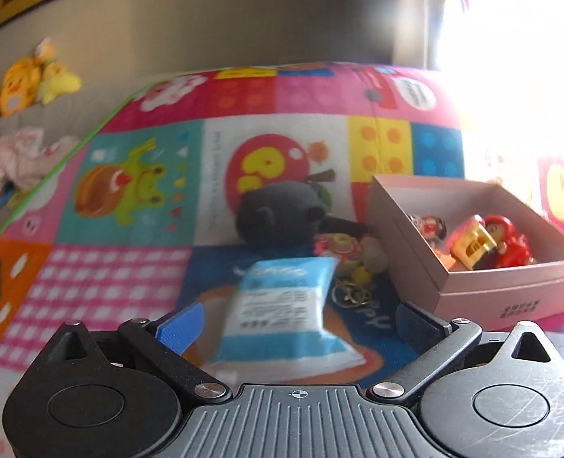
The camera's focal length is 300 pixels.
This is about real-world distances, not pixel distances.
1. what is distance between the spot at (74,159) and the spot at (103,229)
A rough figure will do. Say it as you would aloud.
one hundred fifty millimetres
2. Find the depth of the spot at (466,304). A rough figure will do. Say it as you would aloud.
one hundred eighty-six millimetres
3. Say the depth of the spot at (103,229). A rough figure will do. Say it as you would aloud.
three hundred thirty-seven millimetres
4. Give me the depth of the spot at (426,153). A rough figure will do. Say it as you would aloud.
four hundred eight millimetres
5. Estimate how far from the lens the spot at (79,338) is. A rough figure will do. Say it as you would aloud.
seventy-five millimetres
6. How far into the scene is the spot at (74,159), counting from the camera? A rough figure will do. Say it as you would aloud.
three hundred seventy-nine millimetres
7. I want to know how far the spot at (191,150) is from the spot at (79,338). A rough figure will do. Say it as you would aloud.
three hundred fifty-four millimetres
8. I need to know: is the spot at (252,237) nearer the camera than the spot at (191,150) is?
yes
